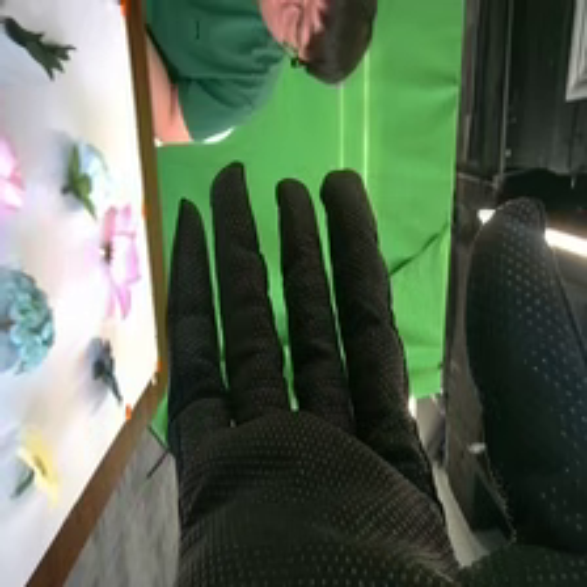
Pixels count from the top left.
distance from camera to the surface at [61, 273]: 0.28 meters
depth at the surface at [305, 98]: 1.29 meters
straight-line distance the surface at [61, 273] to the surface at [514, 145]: 2.69 meters
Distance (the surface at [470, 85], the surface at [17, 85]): 2.95 meters
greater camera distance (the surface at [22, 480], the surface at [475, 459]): The surface at [475, 459]
